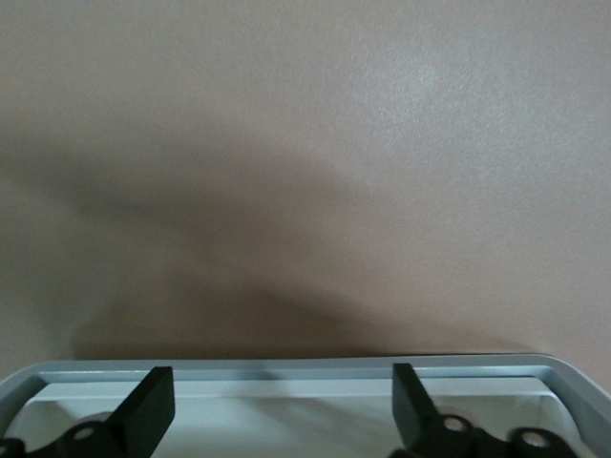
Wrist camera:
- Depth estimate for the point at (461, 204), please.
A: 84 millimeters
B: 174 millimeters
- B: 174 millimeters
- In this picture, how far from the camera is the point at (569, 45)?
A: 155 millimeters
B: 15 millimeters
C: 71 millimeters
D: 33 millimeters
- A: 155 millimeters
- Report the depth value at the point at (464, 34).
A: 156 millimeters
B: 101 millimeters
C: 370 millimeters
D: 240 millimeters
- A: 156 millimeters
- Say the depth of the point at (250, 152).
A: 173 millimeters
B: 374 millimeters
- A: 173 millimeters
- depth of the point at (288, 76)
A: 164 millimeters
B: 91 millimeters
- A: 164 millimeters
- What's the depth of the point at (346, 104) in this frame?
A: 658 millimeters
B: 166 millimeters
C: 330 millimeters
D: 83 millimeters
- B: 166 millimeters
- How much is the distance from the point at (288, 76) to the point at (346, 104)?
A: 14 millimeters
B: 28 millimeters
C: 3 millimeters
D: 7 millimeters
- B: 28 millimeters
- How far is the point at (377, 424) from where the picture was taken?
A: 398 millimeters
B: 262 millimeters
C: 172 millimeters
D: 605 millimeters
- C: 172 millimeters
